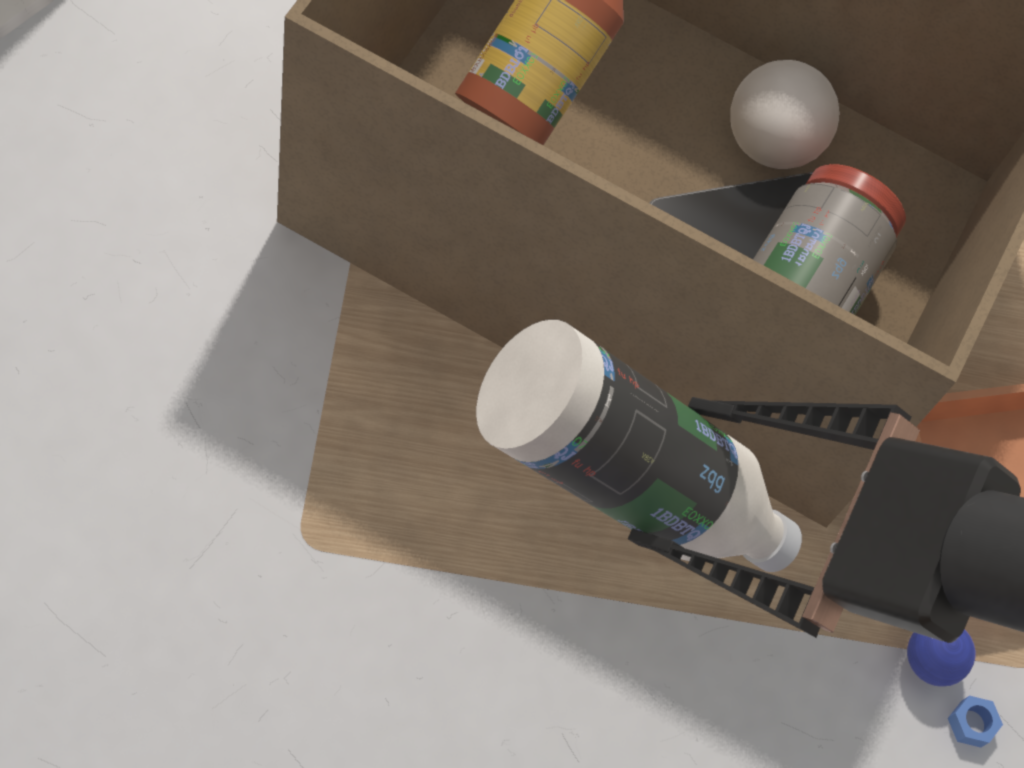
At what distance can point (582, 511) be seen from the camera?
3.524 feet

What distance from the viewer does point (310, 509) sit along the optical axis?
1050 millimetres

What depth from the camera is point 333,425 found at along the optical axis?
1075 millimetres

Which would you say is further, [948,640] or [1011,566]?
[948,640]

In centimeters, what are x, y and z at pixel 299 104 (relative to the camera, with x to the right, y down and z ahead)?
(-12.1, -15.9, 99.5)

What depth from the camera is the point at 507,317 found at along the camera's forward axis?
107.7cm

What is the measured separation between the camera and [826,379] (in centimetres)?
95.3

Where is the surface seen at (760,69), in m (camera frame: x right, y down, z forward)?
(0.164, -0.208, 1.158)

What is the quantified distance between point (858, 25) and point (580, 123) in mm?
195

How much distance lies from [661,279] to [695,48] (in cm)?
33.0

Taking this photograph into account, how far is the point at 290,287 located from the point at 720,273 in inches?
12.34

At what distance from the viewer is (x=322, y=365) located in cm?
109.1

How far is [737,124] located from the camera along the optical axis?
3.803 ft

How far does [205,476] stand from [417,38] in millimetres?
346

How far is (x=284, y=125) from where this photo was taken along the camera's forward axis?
102.3 cm

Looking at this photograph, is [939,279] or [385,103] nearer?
[385,103]

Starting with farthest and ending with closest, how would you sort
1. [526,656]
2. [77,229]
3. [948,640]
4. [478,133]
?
[77,229], [526,656], [478,133], [948,640]
